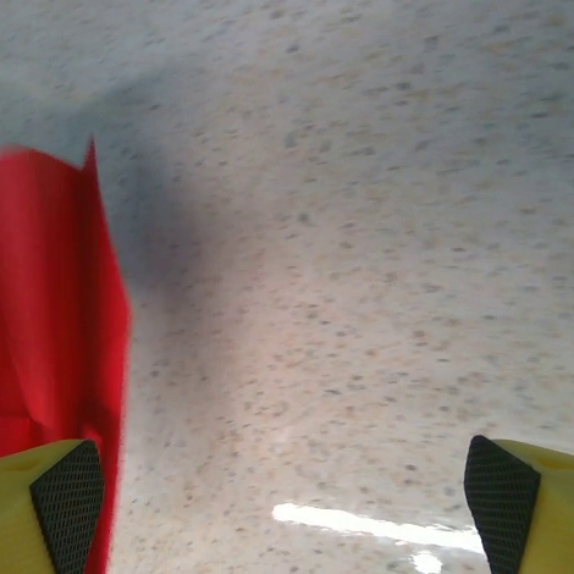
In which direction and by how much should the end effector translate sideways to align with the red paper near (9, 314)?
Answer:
10.4 centimetres to the left
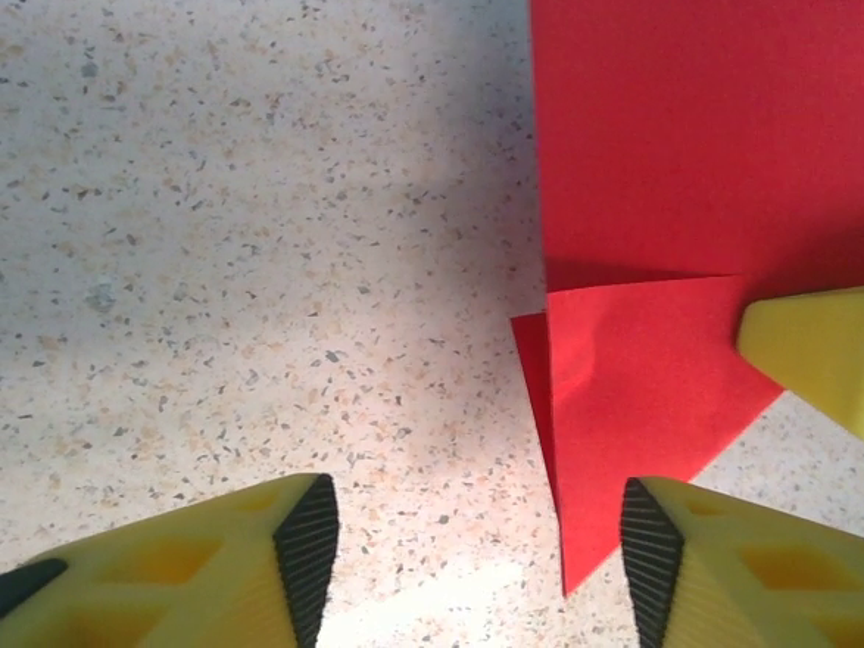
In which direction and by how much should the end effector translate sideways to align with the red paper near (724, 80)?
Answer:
6.5 centimetres to the right
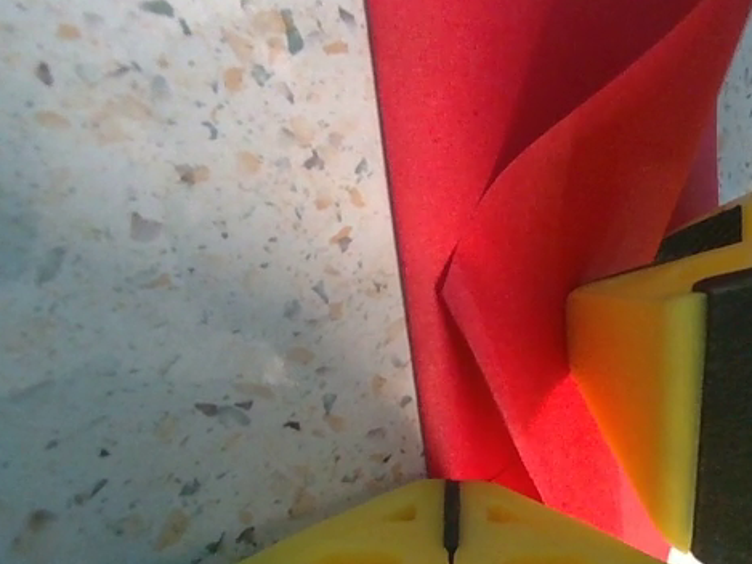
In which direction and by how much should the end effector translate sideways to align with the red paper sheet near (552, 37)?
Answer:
1.5 centimetres to the right
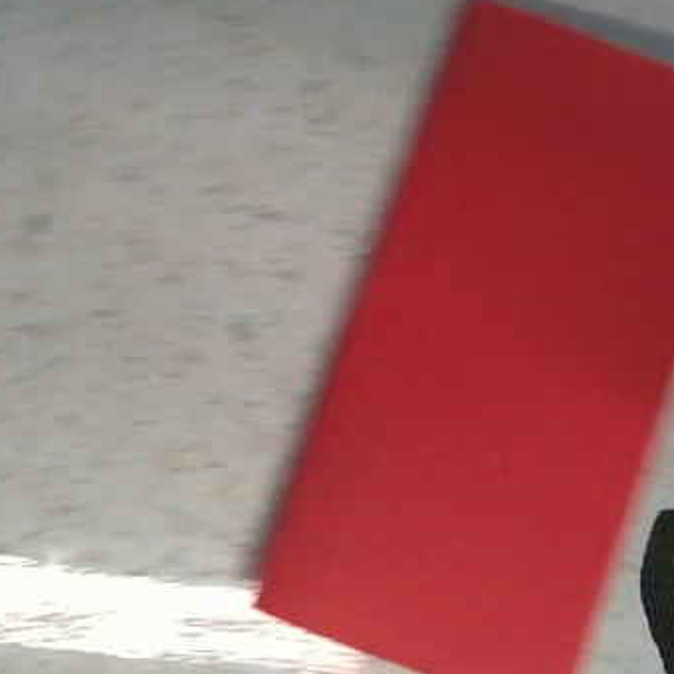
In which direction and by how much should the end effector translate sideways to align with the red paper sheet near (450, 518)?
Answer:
5.3 centimetres to the right
